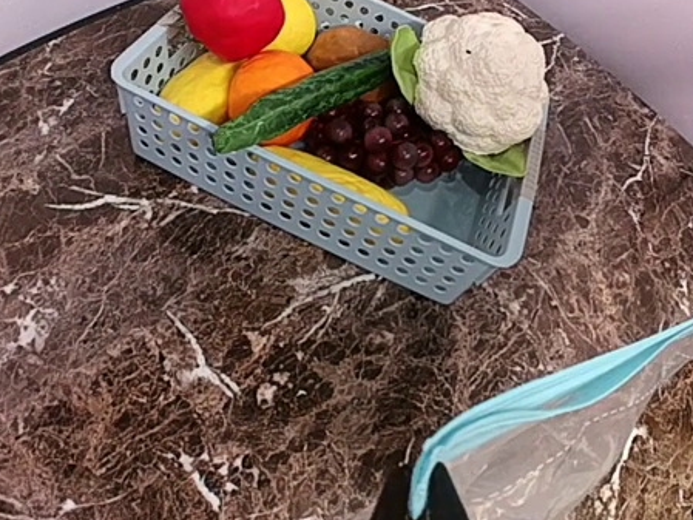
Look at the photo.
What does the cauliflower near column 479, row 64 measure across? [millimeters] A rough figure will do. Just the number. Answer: 93
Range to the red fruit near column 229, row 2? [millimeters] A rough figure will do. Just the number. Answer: 320
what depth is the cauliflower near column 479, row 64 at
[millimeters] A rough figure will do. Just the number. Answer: 362
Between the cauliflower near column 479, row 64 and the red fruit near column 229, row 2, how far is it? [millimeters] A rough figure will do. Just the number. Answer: 177
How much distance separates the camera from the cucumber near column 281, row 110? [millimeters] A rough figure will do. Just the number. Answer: 309
